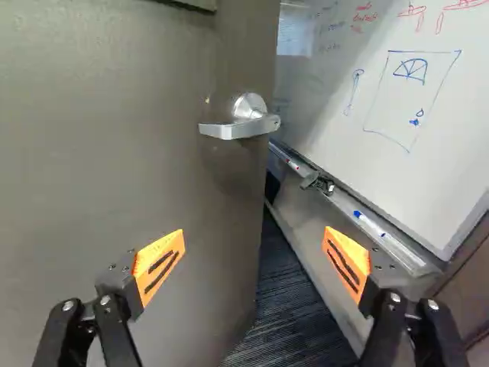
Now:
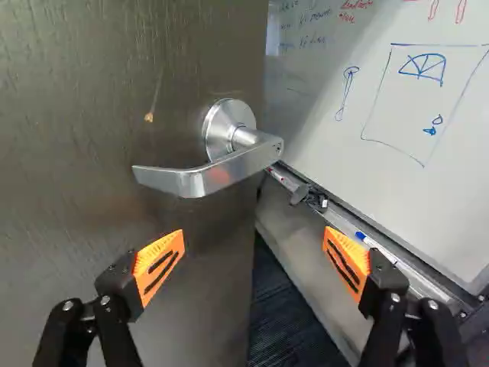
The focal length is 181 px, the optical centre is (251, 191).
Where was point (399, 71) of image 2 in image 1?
[394, 73]
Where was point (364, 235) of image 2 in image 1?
[360, 213]
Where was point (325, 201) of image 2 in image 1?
[331, 186]
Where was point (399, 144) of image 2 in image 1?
[392, 134]
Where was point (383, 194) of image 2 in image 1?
[378, 178]
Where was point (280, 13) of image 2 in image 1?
[305, 22]
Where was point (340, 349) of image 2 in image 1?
[340, 326]
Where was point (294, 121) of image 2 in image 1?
[311, 117]
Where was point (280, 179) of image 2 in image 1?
[296, 168]
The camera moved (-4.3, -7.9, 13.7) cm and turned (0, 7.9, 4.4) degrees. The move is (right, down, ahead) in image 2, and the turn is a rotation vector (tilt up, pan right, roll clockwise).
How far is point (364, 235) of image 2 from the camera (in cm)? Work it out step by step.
Match in image 1: (360, 213)
Lens distortion: small
Corrected for the turn = (360, 213) rotated by (0, -7.9, -4.4) degrees = (330, 205)
Shift in x = 330 - 364 = -34 px
Pixels from centre = 330 - 251 = 79 px
Depth = (focal length * move right - pixels from centre * move ahead) / shift = (181 * (-4.3) - 79 * 13.7) / (-34) = (-778.3 - 1082.3) / (-34) = -1860.6 / (-34) = 54.7 cm
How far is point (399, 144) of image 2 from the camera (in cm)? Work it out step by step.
Match in image 1: (392, 134)
Lens distortion: small
Corrected for the turn = (392, 134) rotated by (0, -7.9, -4.4) degrees = (351, 130)
Shift in x = 351 - 399 = -48 px
Pixels from centre = 351 - 251 = 100 px
Depth = (focal length * move right - pixels from centre * move ahead) / shift = (181 * (-4.3) - 100 * 13.7) / (-48) = (-778.3 - 1370) / (-48) = -2148.3 / (-48) = 44.8 cm
